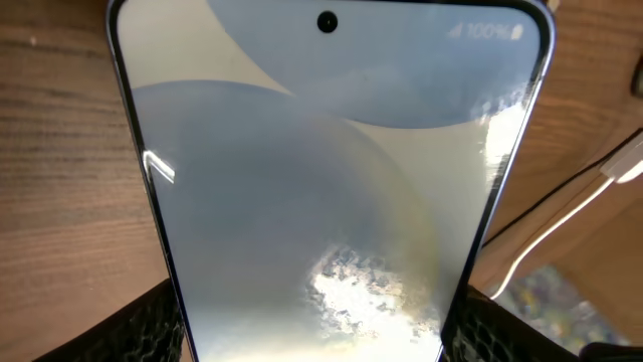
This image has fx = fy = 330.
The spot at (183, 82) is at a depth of 60 mm.
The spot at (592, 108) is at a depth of 275 mm.
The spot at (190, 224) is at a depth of 73 mm.
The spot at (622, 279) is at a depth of 717 mm.
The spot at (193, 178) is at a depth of 69 mm.
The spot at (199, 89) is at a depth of 61 mm.
